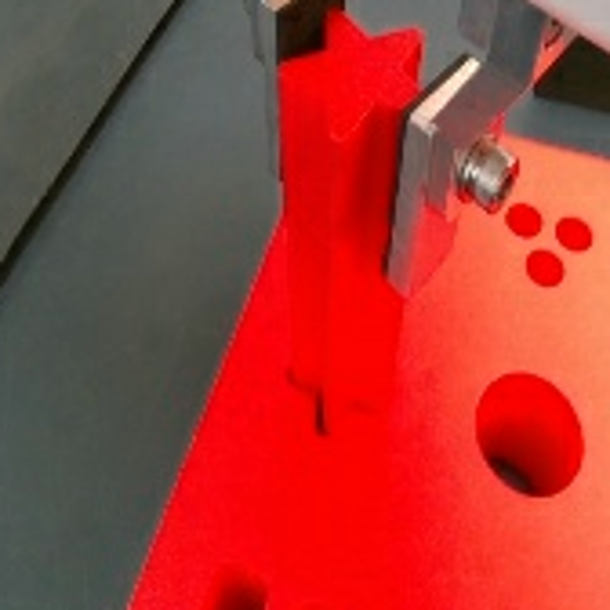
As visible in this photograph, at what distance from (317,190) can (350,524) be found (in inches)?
3.36

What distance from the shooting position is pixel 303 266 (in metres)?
0.150

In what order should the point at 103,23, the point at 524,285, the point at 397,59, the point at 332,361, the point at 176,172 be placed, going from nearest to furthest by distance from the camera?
1. the point at 397,59
2. the point at 332,361
3. the point at 524,285
4. the point at 176,172
5. the point at 103,23

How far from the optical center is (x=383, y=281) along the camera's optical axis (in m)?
0.148

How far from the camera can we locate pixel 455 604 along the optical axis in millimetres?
163

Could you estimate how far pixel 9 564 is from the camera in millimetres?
224

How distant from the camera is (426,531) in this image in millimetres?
173

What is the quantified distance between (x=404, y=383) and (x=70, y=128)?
0.760 ft

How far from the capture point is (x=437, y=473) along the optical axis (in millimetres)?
181

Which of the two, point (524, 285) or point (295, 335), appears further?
point (524, 285)

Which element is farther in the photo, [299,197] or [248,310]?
[248,310]

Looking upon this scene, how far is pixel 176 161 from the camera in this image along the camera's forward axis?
326 mm

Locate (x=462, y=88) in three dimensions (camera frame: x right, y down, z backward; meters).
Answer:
(0.031, -0.032, -0.110)

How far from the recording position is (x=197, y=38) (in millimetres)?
381

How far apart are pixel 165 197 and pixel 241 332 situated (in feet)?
0.414

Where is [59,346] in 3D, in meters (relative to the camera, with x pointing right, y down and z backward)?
(-0.116, 0.015, -0.271)

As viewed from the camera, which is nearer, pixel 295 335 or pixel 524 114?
pixel 295 335

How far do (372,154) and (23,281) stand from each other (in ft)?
0.750

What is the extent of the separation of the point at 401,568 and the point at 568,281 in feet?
0.355

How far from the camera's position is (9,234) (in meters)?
0.292

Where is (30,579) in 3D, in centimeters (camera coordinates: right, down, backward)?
(-10.6, 8.0, -22.1)

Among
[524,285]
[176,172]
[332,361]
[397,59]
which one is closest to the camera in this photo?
[397,59]

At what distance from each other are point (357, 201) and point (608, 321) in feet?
0.420
